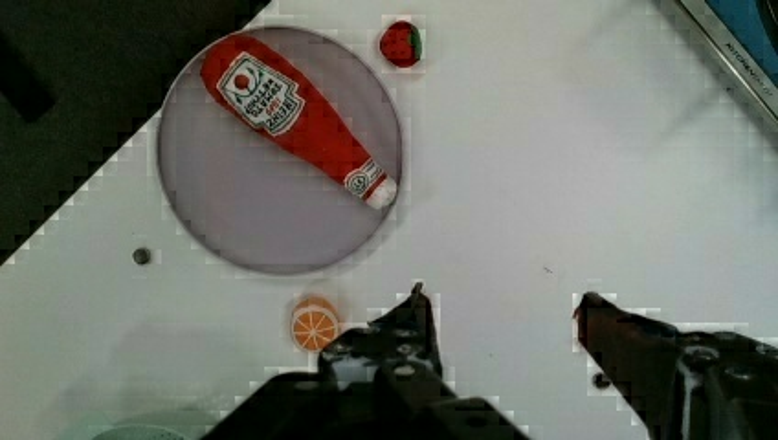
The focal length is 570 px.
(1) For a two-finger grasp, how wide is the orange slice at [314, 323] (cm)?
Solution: roughly 3.9 cm
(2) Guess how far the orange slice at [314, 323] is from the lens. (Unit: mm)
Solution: roughly 493 mm
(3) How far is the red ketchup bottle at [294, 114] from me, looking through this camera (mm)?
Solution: roughly 450 mm
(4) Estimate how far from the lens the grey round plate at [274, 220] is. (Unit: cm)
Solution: roughly 49.1 cm
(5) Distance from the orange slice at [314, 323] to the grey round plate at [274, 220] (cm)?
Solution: roughly 9.6 cm
